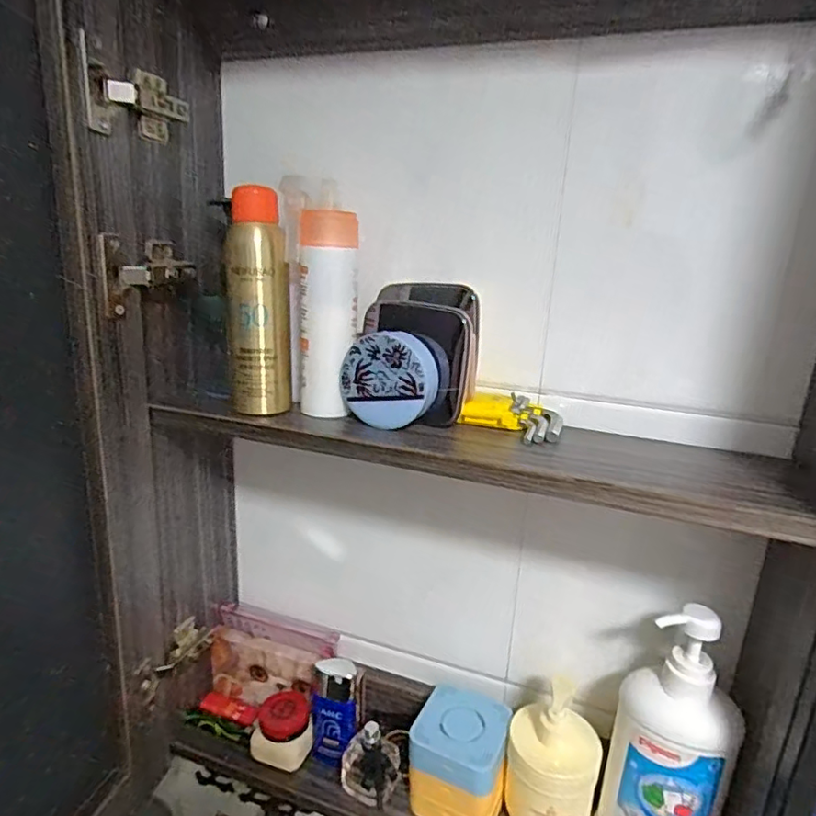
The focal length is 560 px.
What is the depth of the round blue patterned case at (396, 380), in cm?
43.9
